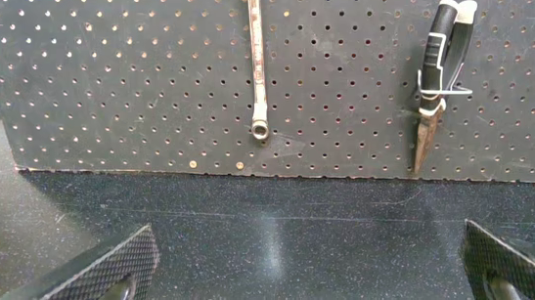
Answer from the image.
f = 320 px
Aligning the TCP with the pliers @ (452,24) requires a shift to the right.
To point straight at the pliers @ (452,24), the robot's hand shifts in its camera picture up.
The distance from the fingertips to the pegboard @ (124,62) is 30.4 cm.
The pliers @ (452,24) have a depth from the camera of 27.2 cm.
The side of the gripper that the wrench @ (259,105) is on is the left.
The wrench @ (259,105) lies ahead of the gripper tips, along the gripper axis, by 22.4 cm.
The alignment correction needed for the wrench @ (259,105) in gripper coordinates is 5.7 cm left and 5.2 cm down.
